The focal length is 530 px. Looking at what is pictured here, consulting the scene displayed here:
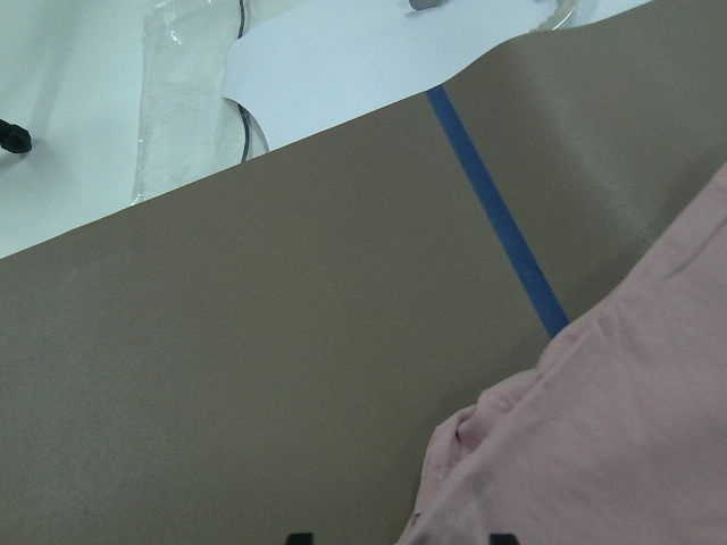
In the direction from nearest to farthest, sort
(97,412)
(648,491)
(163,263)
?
(648,491) → (97,412) → (163,263)

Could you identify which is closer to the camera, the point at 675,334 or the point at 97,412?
the point at 675,334

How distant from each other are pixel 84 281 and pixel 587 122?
288 mm

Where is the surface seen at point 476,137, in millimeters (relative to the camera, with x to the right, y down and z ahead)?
(60, -73, 281)

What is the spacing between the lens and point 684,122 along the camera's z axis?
0.836ft

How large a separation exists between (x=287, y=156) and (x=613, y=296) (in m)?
0.190

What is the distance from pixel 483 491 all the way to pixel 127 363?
18.3cm

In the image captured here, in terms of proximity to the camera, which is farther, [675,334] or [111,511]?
[111,511]

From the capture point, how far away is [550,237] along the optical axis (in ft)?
0.800

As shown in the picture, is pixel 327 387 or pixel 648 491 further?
pixel 327 387

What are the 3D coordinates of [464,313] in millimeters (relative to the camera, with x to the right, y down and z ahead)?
(45, 17, 238)

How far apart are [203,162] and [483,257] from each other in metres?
0.314

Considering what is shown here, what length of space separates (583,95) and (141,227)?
0.257m

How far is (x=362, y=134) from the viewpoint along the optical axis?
30.2 cm

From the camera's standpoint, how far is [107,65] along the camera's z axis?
22.97 inches

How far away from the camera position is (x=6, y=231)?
19.61 inches

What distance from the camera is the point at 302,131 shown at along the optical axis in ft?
1.498

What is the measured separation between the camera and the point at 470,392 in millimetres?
221

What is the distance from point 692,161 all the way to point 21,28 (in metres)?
0.777

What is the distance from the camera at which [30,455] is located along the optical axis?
0.259 m

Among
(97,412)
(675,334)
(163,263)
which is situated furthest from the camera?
(163,263)

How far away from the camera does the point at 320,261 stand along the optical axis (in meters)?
0.269

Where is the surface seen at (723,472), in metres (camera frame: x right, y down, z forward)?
(0.127, 0.070, 0.186)
